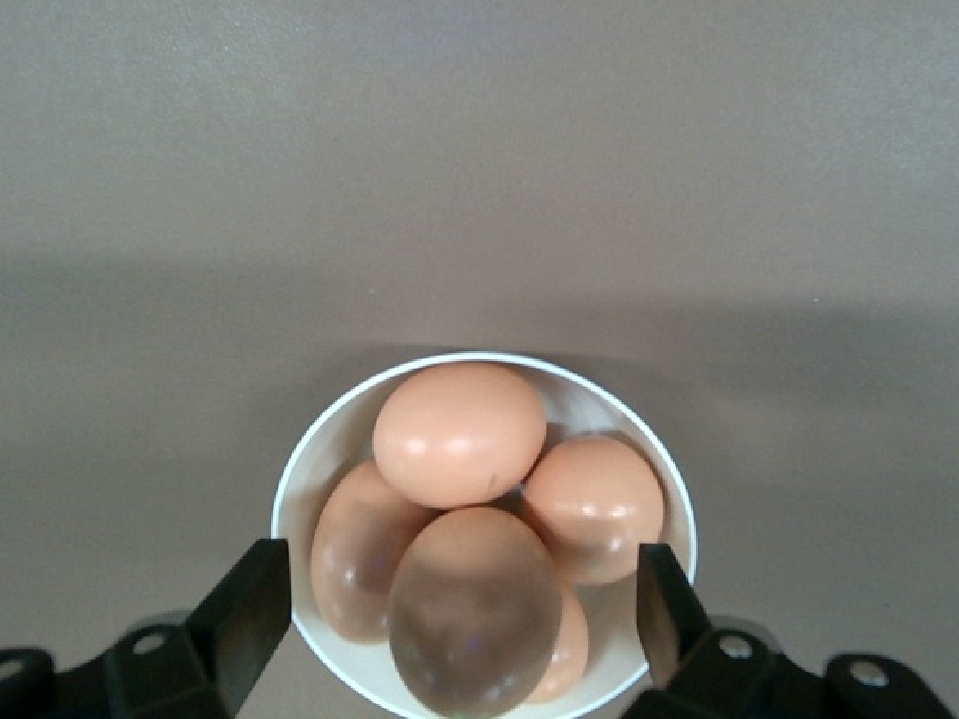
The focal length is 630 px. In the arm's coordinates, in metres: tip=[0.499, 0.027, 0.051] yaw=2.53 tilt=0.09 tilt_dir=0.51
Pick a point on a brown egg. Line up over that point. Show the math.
Brown egg: pixel (476, 597)
Going straight down, the gripper lands at: (468, 559)
Error right in the picture: about 0.003 m
Error up in the picture: about -0.001 m
Picture right, in the arm's axes = (cos(yaw), sin(yaw)) = (cos(2.53), sin(2.53)) = (-0.819, 0.574)
Picture up, in the arm's axes = (-sin(yaw), cos(yaw)) = (-0.574, -0.819)
Move = error right * picture right + error up * picture up = 0.003 * (-0.819, 0.574) + (-0.001) * (-0.574, -0.819) = (-0.002, 0.003) m
Goal = tip + move = (0.499, 0.027) + (-0.002, 0.003) = (0.497, 0.030) m
Distance to move = sqrt((-0.002)^2 + 0.003^2) = 0.004 m
Lined up to begin with (within 0.02 m)? 0.004 < 0.02, so yes
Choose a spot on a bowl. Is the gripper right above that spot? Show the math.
Bowl: pixel (580, 409)
Going straight down, the gripper lands at: (468, 559)
Error right in the picture: about 0.032 m
Error up in the picture: about 0.030 m
Picture right, in the arm's axes = (cos(yaw), sin(yaw)) = (cos(2.53), sin(2.53)) = (-0.819, 0.574)
Picture up, in the arm's axes = (-sin(yaw), cos(yaw)) = (-0.574, -0.819)
Move = error right * picture right + error up * picture up = 0.032 * (-0.819, 0.574) + 0.030 * (-0.574, -0.819) = (-0.043, -0.006) m
Goal = tip + move = (0.499, 0.027) + (-0.043, -0.006) = (0.456, 0.021) m
Distance to move = sqrt((-0.043)^2 + (-0.006)^2) = 0.043 m
Lined up (within 0.02 m)? 0.043 >= 0.02, so no
